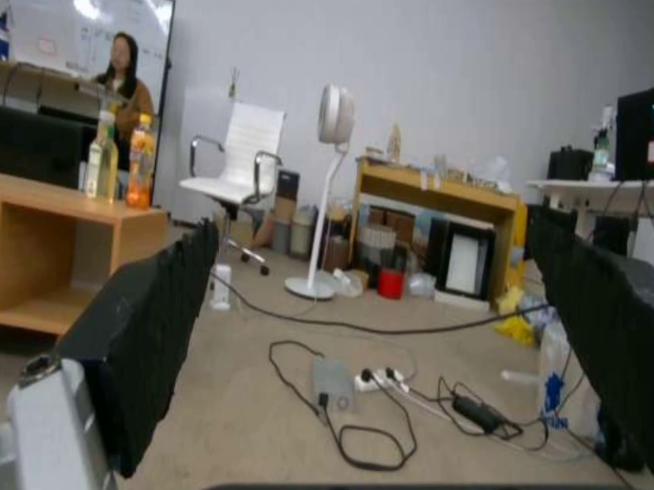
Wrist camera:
Query: Is distance camera to point (271, 263) smaller than 100 centimeters?
Result: no
Query: Range to point (371, 307) (centimeters)?
Result: 236
Query: How far is point (378, 256) from where the picture was taken (centimeters)?
Result: 296
Query: Is distance camera to point (316, 411) smaller than 51 centimeters?
Result: no
Query: Kindly provide the distance between point (463, 86) and point (316, 411). (Unit: centimeters)
Result: 358
Query: How much distance lies between point (404, 82) and point (378, 256), point to point (centimeters)?
Result: 171
Query: Camera-to-point (573, 79) range (centimeters)?
Result: 400
